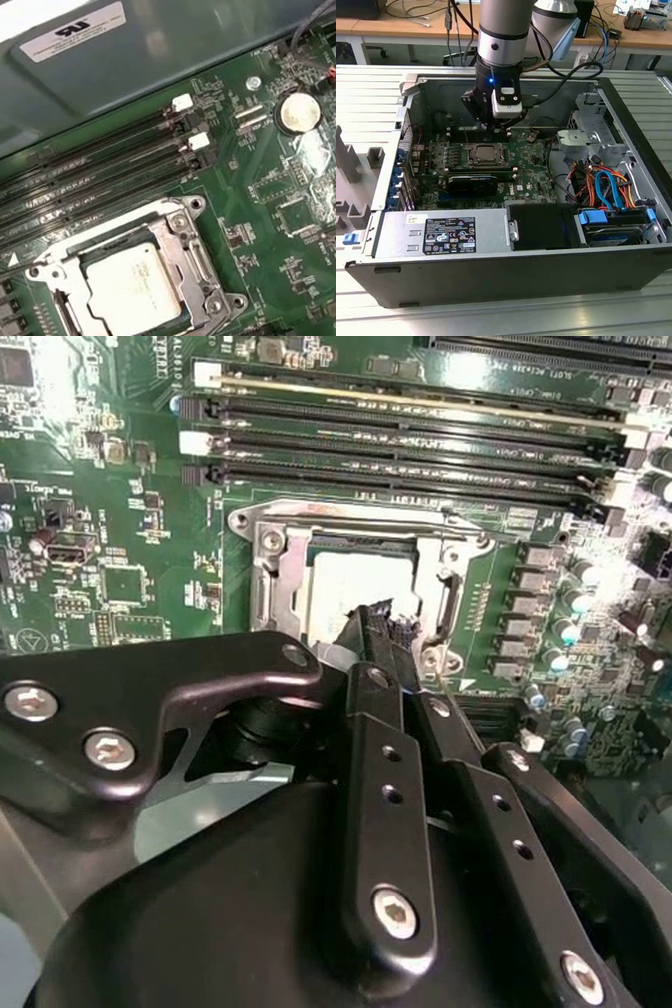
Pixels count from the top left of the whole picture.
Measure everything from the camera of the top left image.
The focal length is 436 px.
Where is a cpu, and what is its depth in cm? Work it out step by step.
Position in the image: (133, 288)
Edges: (112, 256), (146, 331)
Apparent size = sqrt((146 - 112)^2 + (331 - 256)^2) = 82 px
Real size: about 4.2 cm
Distance = focal length * real size / apparent size = 436 * 4.2 / 82 = 22.3 cm
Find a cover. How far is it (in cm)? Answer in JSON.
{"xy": [209, 277], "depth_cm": 22.0}
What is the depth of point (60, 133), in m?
0.23
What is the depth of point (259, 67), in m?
0.23
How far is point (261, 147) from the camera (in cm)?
22.5
